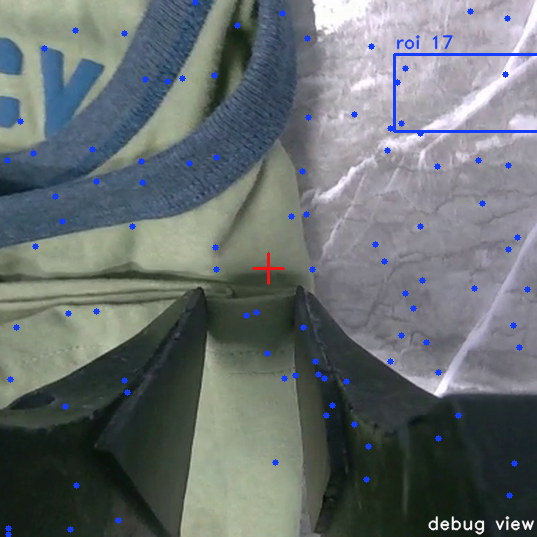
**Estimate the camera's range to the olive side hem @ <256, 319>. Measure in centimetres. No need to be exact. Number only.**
15

